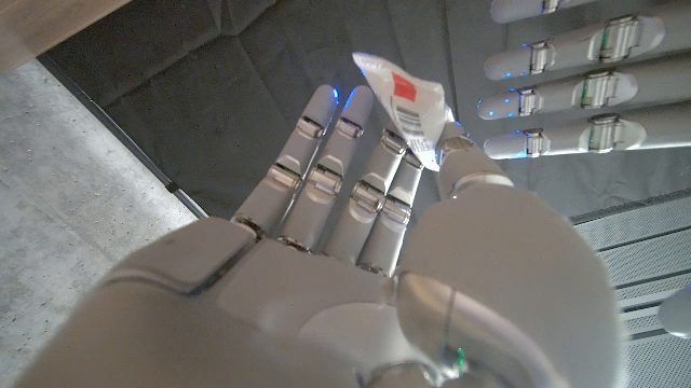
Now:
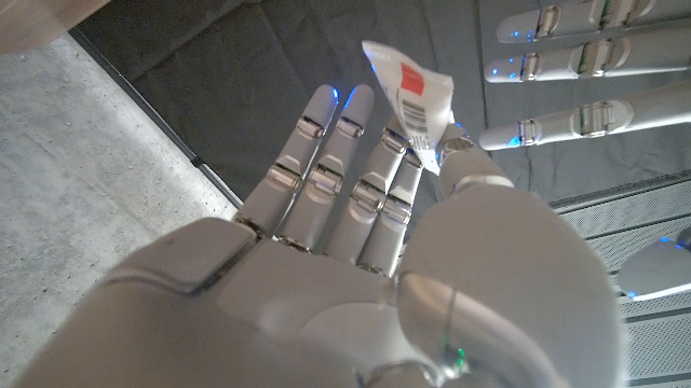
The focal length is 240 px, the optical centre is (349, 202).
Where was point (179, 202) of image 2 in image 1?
[151, 229]
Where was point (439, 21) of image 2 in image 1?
[413, 57]
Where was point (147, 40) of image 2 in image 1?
[121, 67]
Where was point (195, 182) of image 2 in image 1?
[171, 208]
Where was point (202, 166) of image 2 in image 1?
[177, 191]
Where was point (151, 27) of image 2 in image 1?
[126, 55]
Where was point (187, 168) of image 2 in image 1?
[161, 194]
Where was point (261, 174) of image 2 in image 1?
[243, 195]
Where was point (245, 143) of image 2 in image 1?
[223, 169]
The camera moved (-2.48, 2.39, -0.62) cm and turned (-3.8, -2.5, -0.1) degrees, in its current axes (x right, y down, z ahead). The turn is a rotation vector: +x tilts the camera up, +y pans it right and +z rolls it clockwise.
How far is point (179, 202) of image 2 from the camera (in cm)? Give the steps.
In image 1: (151, 229)
Lens distortion: small
With the camera's turn undone = (151, 229) rotated by (3.8, 2.5, 0.1) degrees = (169, 212)
Shift in x = 169 - 179 = -10 px
Pixels from centre = 169 - 349 = -180 px
Depth = (focal length · move right - pixels from centre · move ahead) / shift = (240 · (-2.48) - (-180) · (-0.62)) / (-10) = (-595.2 - 111.6) / (-10) = -706.8 / (-10) = 70.7 cm
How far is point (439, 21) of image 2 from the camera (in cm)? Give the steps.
In image 1: (413, 57)
Lens distortion: small, but non-square pixels can throw off triangulation
Depth by eye ≈ 47.9 cm
